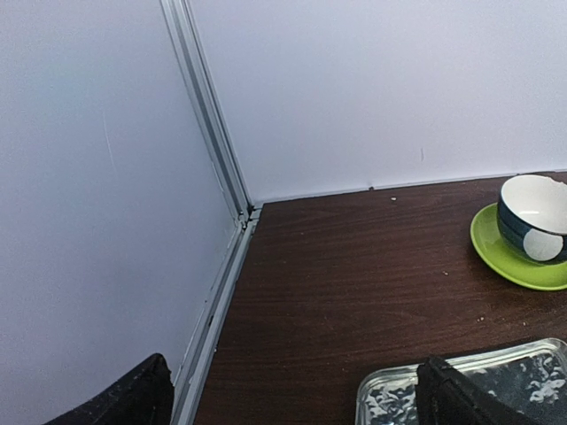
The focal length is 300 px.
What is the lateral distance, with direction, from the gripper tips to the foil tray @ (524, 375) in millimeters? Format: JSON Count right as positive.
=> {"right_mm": 187}
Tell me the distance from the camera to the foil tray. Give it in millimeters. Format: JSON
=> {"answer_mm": 167}
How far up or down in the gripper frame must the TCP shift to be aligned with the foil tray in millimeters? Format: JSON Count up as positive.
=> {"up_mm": -96}
